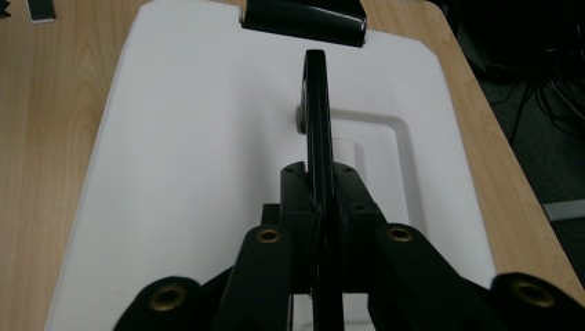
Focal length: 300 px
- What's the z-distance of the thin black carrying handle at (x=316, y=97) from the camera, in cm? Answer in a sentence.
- Seen from the camera, the thin black carrying handle at (x=316, y=97) lies at a depth of 10.8 centimetres.
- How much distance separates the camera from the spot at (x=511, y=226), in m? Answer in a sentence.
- Relative to the camera, the spot at (x=511, y=226) sits at a depth of 0.332 metres.
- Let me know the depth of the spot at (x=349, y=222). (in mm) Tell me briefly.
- The spot at (x=349, y=222) is at a depth of 74 millimetres.
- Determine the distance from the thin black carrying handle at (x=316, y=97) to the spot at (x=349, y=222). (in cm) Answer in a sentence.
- Measured point to point, the thin black carrying handle at (x=316, y=97) and the spot at (x=349, y=222) are 5.2 centimetres apart.
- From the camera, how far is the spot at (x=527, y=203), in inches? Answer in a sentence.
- From where the picture was taken, the spot at (x=527, y=203) is about 13.7 inches away.
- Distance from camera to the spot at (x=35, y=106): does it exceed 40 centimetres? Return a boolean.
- False
